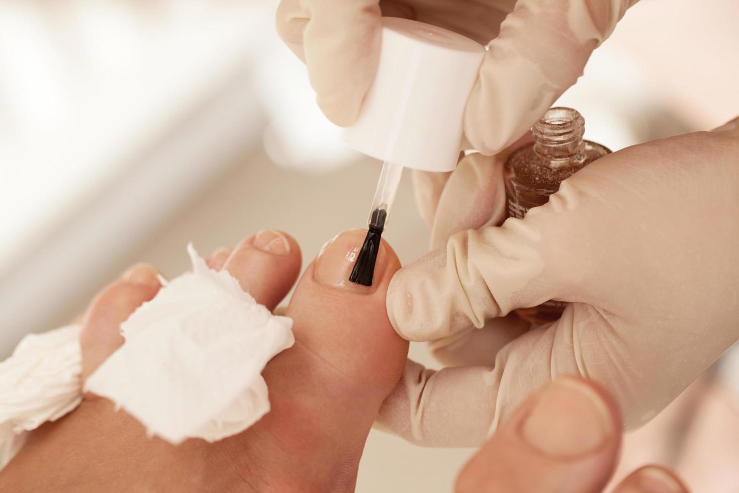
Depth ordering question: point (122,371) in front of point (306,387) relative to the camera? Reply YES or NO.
YES
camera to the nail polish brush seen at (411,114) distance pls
About 20.6 cm
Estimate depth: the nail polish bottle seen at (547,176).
About 23.1 cm
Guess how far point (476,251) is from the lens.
About 21.4 cm
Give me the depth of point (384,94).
About 20.8 cm
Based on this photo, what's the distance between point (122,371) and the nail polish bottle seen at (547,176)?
About 10.5 cm
